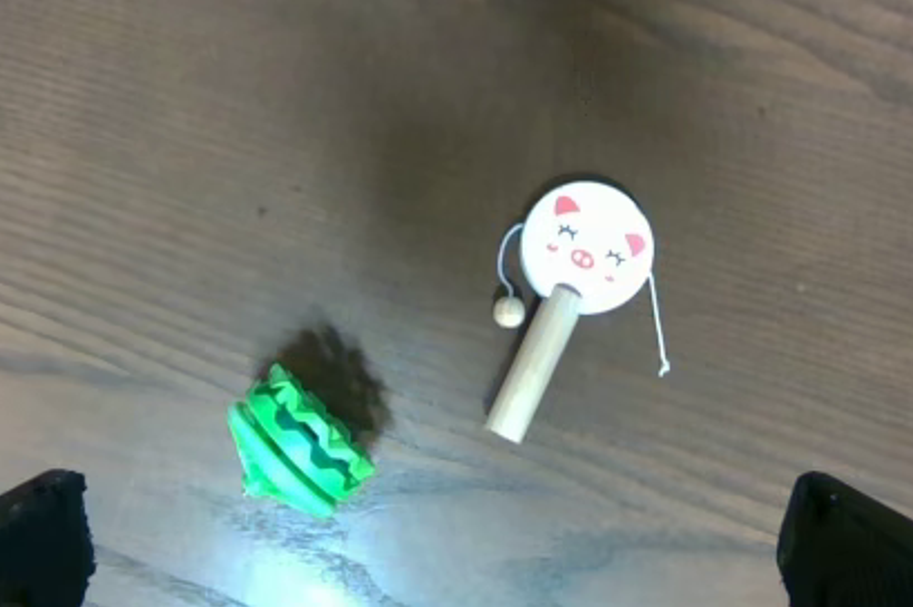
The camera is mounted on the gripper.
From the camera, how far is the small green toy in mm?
~229 millimetres.
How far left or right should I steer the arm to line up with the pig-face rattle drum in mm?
61 millimetres to the right.
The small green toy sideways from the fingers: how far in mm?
36 millimetres to the left.
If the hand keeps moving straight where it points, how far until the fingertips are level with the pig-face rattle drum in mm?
~180 millimetres.
